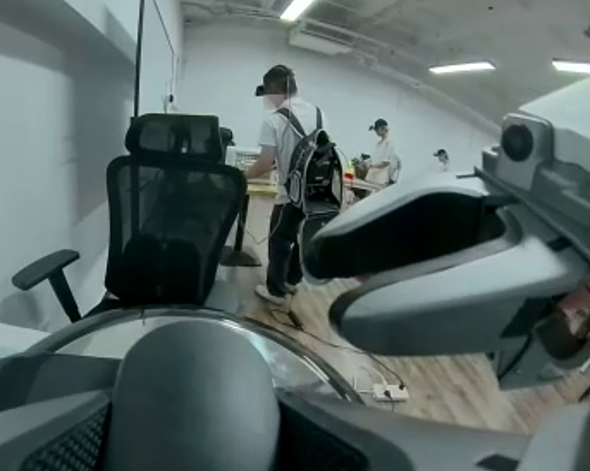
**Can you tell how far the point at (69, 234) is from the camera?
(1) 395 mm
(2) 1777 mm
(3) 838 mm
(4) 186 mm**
(3)

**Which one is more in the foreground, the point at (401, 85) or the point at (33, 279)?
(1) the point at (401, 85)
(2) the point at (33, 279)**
(2)

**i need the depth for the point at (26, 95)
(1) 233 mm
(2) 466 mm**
(2)

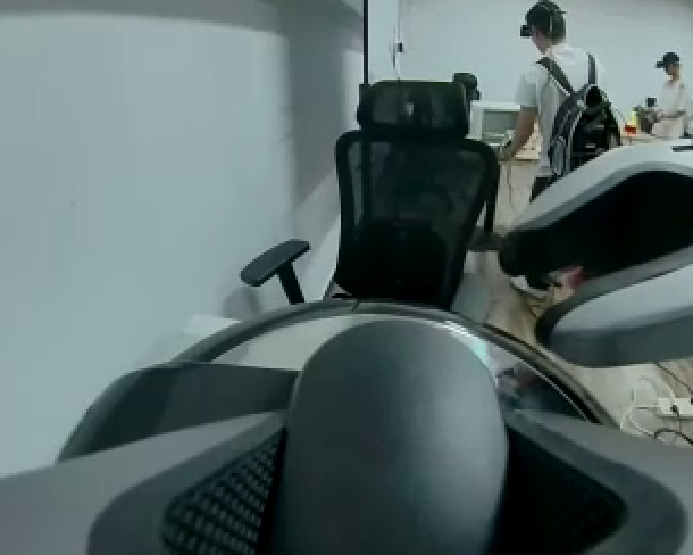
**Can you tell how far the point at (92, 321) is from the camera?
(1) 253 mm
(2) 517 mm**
(2)

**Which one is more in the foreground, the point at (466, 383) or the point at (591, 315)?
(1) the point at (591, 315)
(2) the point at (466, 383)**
(1)

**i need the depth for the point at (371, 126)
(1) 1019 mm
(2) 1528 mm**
(1)

